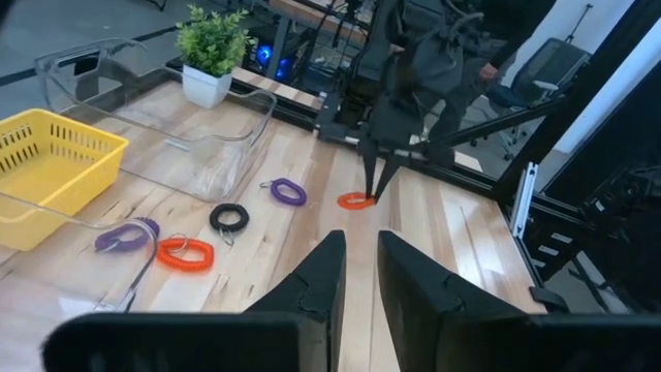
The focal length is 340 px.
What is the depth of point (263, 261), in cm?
40.2
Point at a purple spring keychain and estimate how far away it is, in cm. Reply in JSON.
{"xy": [296, 202], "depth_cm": 50.3}
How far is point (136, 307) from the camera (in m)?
0.312
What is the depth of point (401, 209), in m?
0.586
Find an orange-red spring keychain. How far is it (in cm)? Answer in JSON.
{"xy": [172, 244], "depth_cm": 37.8}
